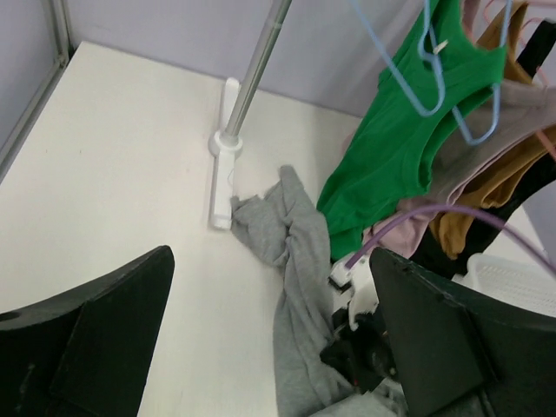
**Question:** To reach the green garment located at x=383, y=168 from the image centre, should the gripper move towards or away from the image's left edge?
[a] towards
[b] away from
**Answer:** b

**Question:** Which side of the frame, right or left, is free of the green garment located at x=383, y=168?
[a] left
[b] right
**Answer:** a

